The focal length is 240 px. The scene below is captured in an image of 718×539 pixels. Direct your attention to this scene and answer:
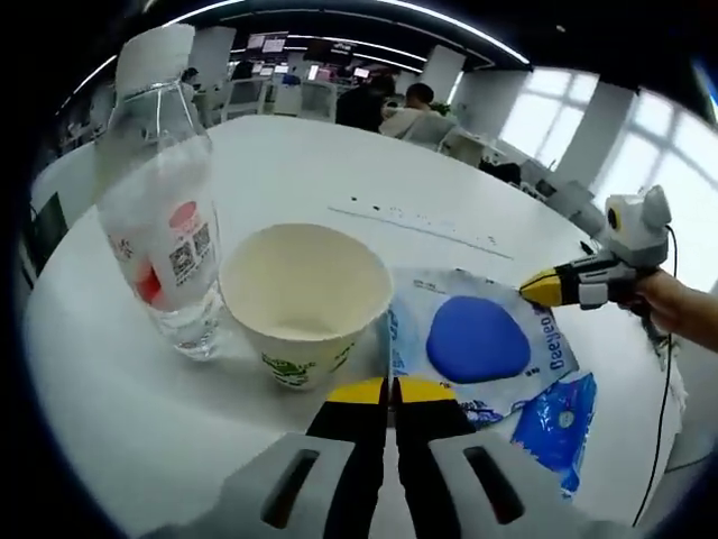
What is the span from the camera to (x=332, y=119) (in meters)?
1.479

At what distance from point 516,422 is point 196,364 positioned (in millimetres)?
246

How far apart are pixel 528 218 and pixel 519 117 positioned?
3832 mm

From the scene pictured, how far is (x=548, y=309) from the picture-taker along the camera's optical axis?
213mm

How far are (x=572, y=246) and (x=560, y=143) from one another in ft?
9.224

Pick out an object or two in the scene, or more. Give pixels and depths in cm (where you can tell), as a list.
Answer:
- paper cup (306, 298): 13.9 cm
- white desk (101, 371)
- water bottle (162, 215)

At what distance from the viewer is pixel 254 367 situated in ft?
0.426

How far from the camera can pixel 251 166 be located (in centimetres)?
31.7

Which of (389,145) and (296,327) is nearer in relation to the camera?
(296,327)

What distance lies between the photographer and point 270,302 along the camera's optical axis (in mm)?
129

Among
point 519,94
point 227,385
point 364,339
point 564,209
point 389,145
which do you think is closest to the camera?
point 227,385

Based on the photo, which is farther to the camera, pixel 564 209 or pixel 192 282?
pixel 564 209

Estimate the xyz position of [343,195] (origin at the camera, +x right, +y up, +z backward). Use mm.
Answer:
(-54, 114, -317)

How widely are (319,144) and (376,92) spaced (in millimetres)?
1492

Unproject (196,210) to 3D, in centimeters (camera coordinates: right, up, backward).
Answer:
(-7.3, 2.6, -6.9)

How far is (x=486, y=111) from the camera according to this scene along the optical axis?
12.047 ft

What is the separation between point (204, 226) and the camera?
0.078m

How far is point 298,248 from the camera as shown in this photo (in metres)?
0.117
